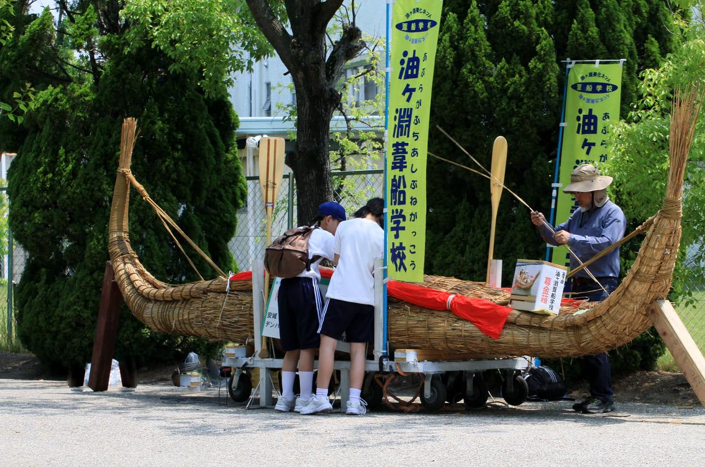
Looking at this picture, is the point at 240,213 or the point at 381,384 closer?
the point at 381,384

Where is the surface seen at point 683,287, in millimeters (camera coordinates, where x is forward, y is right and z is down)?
(15906, 2717, 446)

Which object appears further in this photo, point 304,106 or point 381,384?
point 304,106

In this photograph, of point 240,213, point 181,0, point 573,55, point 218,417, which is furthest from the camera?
point 240,213

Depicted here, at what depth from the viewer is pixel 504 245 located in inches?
693

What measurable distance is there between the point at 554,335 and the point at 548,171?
4614 mm

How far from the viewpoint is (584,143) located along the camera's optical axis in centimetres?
1623

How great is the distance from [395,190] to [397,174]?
11 cm

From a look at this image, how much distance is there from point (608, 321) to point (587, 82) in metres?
4.48

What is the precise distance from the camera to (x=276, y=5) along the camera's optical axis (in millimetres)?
21219

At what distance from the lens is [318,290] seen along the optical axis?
48.0ft

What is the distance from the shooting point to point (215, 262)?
21766 mm

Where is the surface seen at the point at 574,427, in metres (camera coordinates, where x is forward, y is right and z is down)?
(12.10, 1.39, 1.21)

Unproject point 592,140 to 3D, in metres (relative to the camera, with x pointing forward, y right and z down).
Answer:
(16.19, 2.01, -0.78)

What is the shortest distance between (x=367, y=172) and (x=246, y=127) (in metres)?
16.9

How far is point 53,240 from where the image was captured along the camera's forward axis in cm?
2130

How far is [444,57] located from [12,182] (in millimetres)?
6076

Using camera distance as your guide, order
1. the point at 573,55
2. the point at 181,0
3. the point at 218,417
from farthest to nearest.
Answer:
1. the point at 181,0
2. the point at 573,55
3. the point at 218,417

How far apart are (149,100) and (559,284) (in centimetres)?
888

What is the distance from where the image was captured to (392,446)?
10.7 metres

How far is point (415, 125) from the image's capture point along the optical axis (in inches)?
547

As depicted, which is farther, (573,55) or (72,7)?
(72,7)

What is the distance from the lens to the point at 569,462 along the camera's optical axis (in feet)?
31.1
